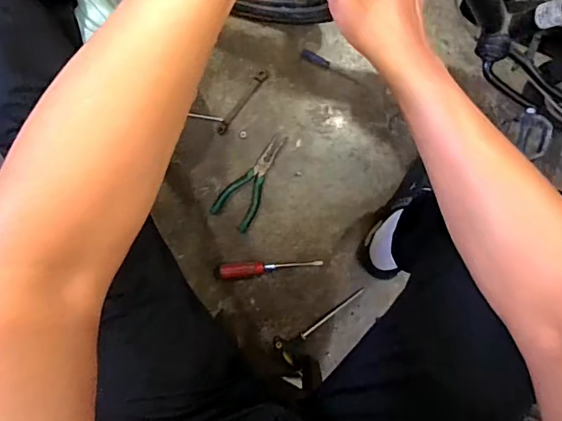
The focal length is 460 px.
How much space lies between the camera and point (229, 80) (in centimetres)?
88.6

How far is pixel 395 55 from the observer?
353 millimetres

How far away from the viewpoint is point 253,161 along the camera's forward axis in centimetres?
86.4

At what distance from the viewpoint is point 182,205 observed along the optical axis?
34.58 inches

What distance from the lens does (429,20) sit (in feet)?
2.958

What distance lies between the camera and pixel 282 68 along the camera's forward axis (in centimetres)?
87.4

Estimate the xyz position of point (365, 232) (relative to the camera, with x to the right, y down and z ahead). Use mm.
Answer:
(164, 42, 901)

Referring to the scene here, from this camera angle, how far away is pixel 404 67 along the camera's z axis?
35.4 centimetres

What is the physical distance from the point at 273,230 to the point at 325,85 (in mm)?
292

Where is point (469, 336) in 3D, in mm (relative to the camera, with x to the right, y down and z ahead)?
(177, 119, 436)

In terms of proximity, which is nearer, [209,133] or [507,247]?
[507,247]

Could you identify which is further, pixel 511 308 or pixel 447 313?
pixel 447 313

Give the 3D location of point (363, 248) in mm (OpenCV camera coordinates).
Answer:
(160, 73, 897)

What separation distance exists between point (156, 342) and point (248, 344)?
38.0cm

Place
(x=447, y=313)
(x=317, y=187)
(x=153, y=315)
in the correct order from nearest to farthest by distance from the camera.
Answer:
(x=447, y=313) → (x=153, y=315) → (x=317, y=187)

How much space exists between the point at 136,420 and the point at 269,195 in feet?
1.600

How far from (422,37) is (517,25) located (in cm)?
39.7

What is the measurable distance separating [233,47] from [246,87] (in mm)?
87

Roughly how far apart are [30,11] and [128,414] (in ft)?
1.567

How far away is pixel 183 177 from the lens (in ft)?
2.909

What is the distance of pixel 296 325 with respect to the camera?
90.2cm

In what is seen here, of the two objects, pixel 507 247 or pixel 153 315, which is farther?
pixel 153 315

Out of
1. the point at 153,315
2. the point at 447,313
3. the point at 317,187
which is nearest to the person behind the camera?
the point at 447,313
